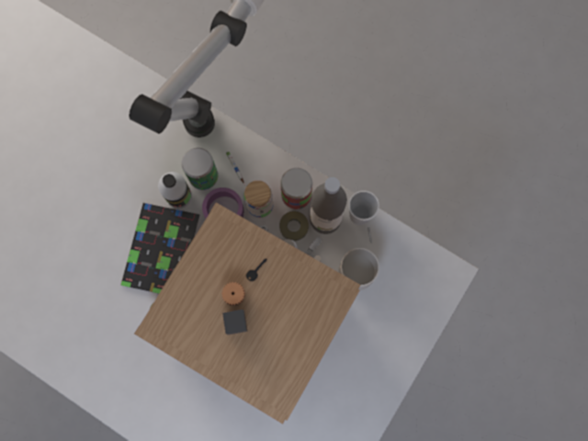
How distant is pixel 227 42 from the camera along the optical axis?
1471 mm

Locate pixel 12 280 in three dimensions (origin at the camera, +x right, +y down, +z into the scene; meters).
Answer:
(-0.670, 0.143, 1.567)

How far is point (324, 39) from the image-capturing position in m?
2.522

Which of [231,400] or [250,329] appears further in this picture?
[231,400]

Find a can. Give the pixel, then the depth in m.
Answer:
[296, 188], 1.503 m

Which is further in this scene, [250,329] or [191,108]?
[191,108]

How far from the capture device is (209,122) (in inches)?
63.77

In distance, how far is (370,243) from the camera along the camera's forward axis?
1583 mm

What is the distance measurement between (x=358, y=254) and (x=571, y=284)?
1115 mm

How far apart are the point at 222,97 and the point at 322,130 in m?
0.392

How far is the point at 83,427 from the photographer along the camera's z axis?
2.202m

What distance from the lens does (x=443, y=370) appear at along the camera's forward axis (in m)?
2.242

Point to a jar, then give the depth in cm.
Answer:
(258, 198), 148.9 cm

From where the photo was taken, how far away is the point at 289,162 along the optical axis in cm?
163.3

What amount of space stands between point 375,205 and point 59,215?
2.507ft

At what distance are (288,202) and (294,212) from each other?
37 mm

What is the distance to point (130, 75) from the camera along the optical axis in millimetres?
1686

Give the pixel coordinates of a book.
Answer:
[158, 246]

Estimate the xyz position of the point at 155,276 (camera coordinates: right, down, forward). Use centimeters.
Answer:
(-32.7, 13.2, 156.0)

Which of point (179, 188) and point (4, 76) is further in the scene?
point (4, 76)
